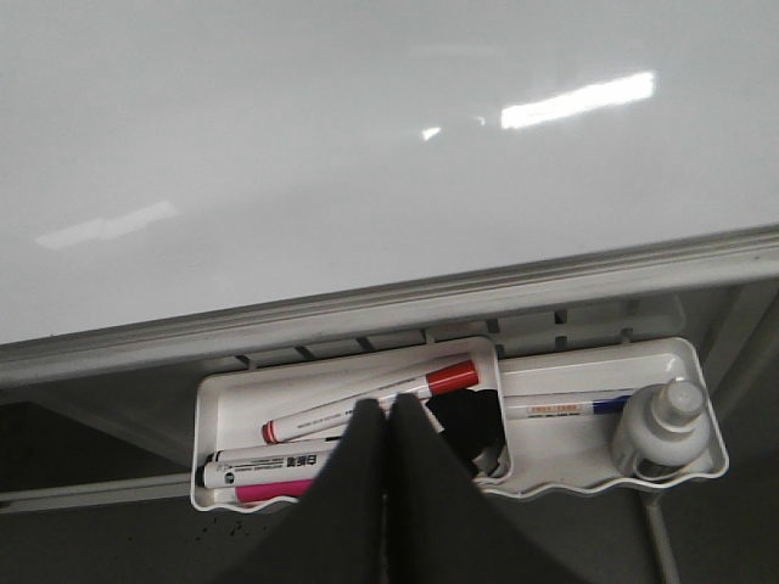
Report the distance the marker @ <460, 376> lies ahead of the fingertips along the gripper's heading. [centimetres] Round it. 22 centimetres
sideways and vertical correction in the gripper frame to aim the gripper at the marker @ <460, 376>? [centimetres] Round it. Right: 4 centimetres / down: 11 centimetres
